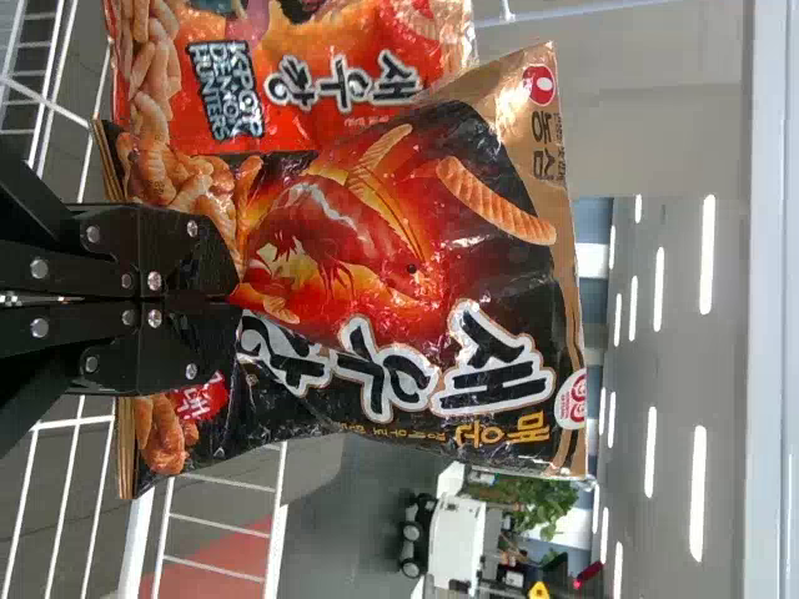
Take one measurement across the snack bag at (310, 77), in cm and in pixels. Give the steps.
Actual size: about 18.4 cm
Endpoints: (114, 77), (441, 77)
Size in the image = 441 - 114 = 327 px
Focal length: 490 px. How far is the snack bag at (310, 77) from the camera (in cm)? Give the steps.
Depth = focal length * actual size / size in the image = 490 * 18.4 / 327 = 27.6 cm
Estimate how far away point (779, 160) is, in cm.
24.5
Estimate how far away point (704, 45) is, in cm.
119.7
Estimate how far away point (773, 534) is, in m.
0.224
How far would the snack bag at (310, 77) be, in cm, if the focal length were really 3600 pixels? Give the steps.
Depth = focal length * actual size / size in the image = 3600 * 18.4 / 327 = 202.6 cm
